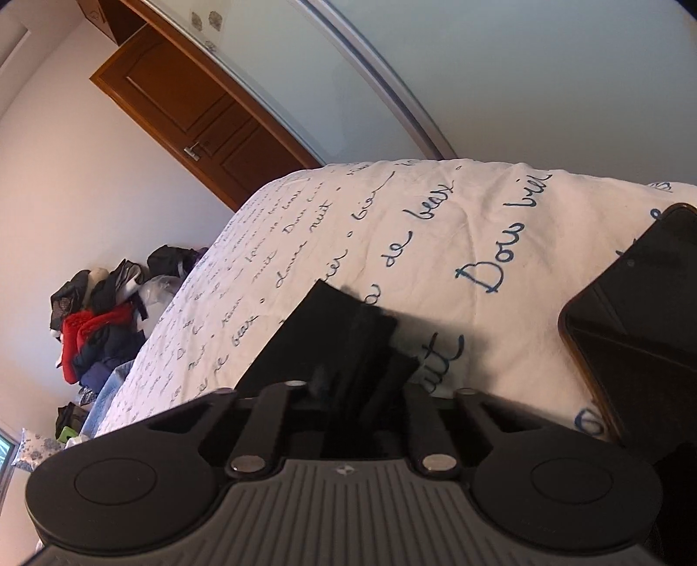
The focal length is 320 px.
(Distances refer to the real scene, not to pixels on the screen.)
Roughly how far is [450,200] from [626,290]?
0.354 feet

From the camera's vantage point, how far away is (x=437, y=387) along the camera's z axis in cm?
11.4

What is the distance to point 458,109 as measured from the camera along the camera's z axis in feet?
1.823

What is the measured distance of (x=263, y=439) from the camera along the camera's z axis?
2.50 inches

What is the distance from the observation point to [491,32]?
1.103ft

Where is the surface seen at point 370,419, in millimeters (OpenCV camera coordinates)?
(6, 37, 89)

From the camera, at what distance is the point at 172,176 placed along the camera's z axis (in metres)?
1.990

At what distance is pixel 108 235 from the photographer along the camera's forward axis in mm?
1870

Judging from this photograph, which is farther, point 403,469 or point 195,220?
point 195,220

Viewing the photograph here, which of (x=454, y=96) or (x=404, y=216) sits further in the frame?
(x=454, y=96)

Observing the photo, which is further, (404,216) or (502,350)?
(404,216)

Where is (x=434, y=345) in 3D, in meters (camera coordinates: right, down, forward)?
(0.035, 0.021, 0.126)

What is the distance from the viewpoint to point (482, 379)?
103 mm

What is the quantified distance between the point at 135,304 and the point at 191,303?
5.535 feet

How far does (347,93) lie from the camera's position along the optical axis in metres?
0.755

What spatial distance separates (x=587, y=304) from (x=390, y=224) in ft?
0.421

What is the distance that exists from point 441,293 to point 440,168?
4.08 inches

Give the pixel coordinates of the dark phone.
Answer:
[640,335]
